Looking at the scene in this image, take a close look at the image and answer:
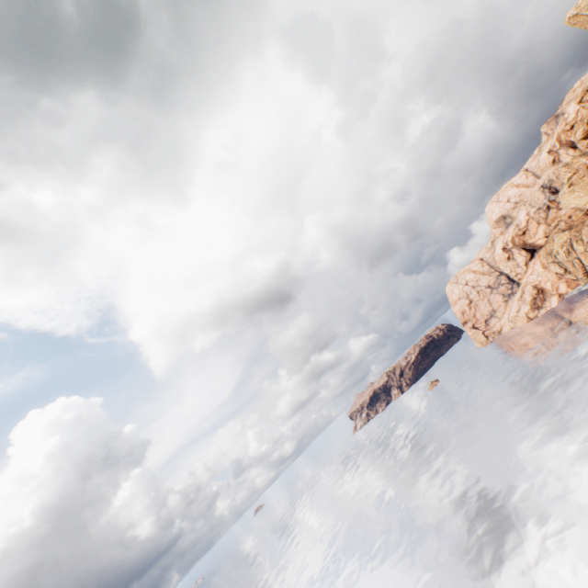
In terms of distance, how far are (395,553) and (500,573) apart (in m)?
26.1

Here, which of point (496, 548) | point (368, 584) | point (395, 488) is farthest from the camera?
point (395, 488)

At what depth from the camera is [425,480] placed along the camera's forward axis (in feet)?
229

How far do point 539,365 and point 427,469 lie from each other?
122 feet

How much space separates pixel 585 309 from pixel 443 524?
212ft

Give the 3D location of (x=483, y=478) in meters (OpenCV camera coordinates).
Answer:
(34.32, 33.33, 53.19)

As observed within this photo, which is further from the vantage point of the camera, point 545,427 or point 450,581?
point 545,427

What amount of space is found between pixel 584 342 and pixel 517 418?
73.7 feet

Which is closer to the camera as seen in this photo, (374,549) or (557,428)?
(557,428)

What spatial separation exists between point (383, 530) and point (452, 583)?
2978 cm

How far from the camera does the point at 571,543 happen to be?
32.1 meters

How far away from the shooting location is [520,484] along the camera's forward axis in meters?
44.9

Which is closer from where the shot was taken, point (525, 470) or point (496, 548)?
point (496, 548)

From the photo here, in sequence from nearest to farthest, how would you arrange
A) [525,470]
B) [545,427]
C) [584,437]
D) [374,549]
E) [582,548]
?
[582,548] → [584,437] → [525,470] → [545,427] → [374,549]

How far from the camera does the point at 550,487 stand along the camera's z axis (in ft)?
132

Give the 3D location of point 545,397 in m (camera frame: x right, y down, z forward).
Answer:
(49.60, 20.40, 58.03)

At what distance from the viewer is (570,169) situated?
79625 millimetres

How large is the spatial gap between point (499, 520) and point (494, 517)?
118cm

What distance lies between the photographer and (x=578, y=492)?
3628 centimetres

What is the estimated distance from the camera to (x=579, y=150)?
77.5m

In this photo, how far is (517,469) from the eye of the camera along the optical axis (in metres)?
48.1

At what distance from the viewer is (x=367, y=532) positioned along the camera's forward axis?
7231 cm

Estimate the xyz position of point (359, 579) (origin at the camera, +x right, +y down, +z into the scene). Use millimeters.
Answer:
(13134, 57036, 58781)
